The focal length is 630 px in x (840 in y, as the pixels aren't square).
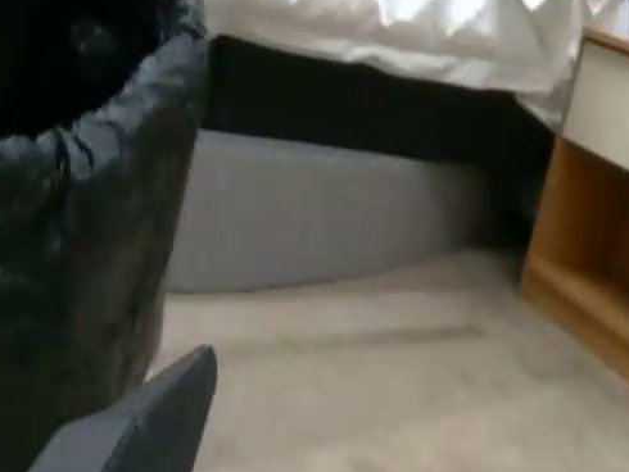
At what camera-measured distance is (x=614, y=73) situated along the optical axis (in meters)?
1.095

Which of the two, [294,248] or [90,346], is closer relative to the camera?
[90,346]

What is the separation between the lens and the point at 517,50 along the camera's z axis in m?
1.081

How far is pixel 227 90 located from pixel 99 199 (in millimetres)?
645

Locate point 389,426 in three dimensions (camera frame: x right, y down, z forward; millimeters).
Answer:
(98, 186, 809)

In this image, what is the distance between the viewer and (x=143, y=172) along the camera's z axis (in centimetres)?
33.3

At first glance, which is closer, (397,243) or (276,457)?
(276,457)

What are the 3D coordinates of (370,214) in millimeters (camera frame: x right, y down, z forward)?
(103, -28, 1141)

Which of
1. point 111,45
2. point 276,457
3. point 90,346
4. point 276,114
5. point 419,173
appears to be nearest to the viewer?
point 90,346

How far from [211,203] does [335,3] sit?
280 millimetres

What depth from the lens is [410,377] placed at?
36.33 inches

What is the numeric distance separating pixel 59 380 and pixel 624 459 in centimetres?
81.2

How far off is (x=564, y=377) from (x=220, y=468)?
63.7 centimetres

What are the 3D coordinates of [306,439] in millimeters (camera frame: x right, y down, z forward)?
(-8, 182, 754)

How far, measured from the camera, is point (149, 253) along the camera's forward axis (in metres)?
0.360

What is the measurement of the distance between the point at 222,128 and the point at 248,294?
0.649 feet

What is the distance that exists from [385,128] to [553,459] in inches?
19.88

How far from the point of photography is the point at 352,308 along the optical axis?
1.060 meters

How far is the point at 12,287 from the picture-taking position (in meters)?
0.301

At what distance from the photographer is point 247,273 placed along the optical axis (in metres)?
1.022

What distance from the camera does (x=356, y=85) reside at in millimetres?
1032

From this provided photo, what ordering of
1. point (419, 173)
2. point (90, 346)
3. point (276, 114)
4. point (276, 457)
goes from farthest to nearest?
point (419, 173) > point (276, 114) > point (276, 457) > point (90, 346)

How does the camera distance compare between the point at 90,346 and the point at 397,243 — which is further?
the point at 397,243
